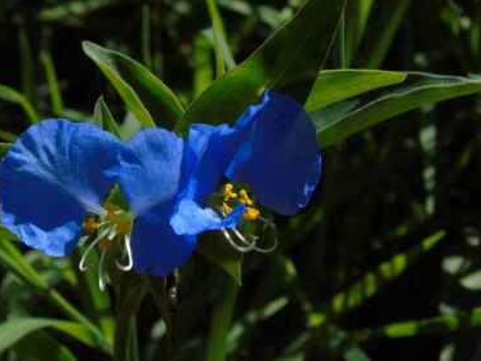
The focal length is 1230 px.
In reality, the flower center near (107, 236) is 7 millimetres wide.
At its longest, the flower center near (107, 236) measures roughly 12 millimetres.
